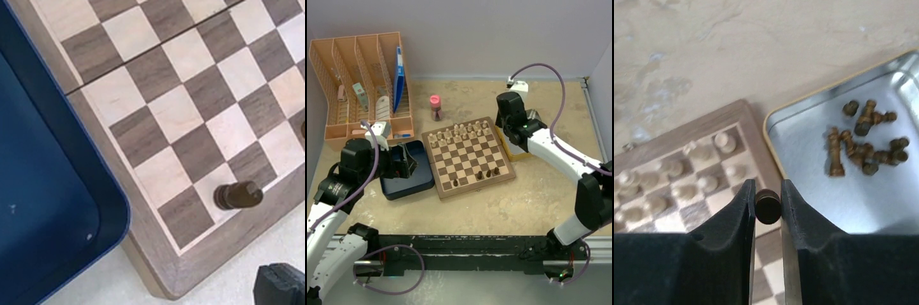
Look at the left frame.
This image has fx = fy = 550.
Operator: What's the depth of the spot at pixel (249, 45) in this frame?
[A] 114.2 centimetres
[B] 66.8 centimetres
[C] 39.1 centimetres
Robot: [C]
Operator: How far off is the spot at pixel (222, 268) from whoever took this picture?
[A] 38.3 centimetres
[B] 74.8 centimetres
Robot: [A]
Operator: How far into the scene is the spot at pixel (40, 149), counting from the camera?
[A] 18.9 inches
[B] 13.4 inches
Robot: [B]
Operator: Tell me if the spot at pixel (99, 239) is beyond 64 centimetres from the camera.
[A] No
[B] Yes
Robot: [A]
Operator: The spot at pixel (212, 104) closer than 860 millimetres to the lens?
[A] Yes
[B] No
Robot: [A]
